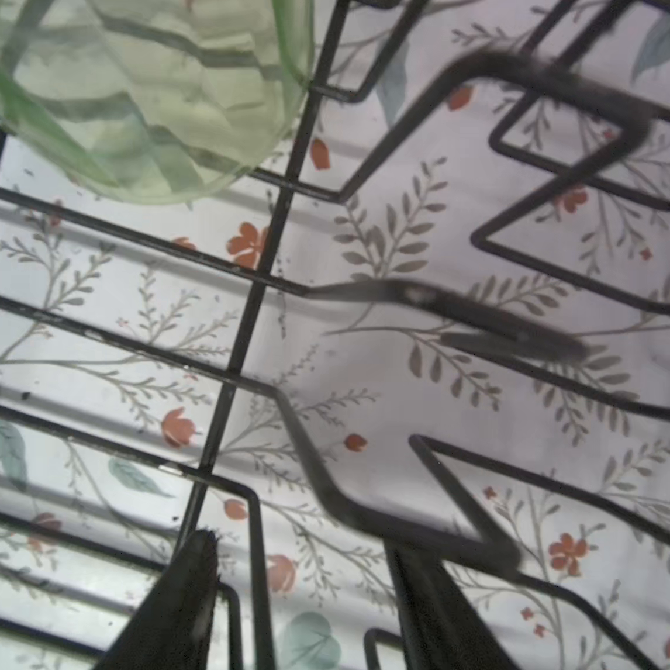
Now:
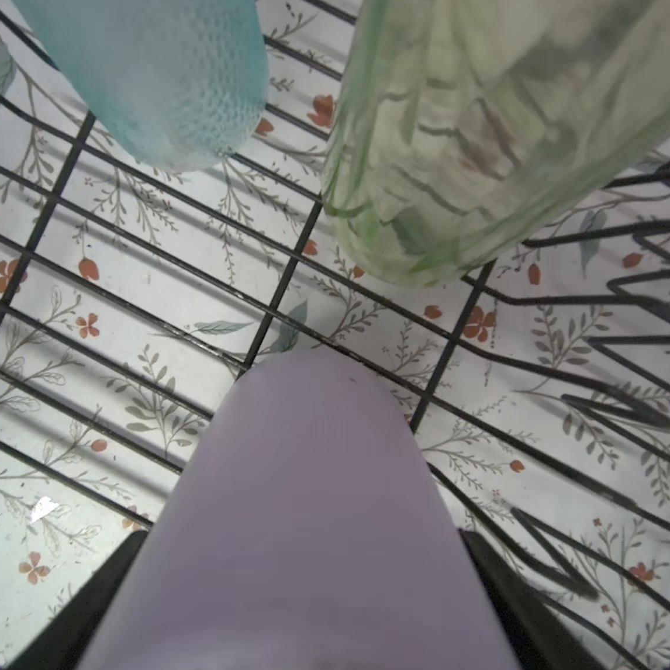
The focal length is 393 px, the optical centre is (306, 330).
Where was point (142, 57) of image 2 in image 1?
out of view
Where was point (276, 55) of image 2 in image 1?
out of view
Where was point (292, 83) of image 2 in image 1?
out of view
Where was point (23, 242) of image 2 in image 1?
out of view
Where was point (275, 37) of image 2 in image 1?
out of view
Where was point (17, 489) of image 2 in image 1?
out of view
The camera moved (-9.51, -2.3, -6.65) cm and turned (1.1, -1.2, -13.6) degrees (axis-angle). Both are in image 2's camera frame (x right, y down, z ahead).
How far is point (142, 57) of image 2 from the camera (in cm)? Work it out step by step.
In image 1: out of view, so can't triangulate
Depth by eye: about 11.3 cm
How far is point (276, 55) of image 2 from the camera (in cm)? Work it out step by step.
In image 1: out of view, so can't triangulate
Depth by eye: about 20.0 cm
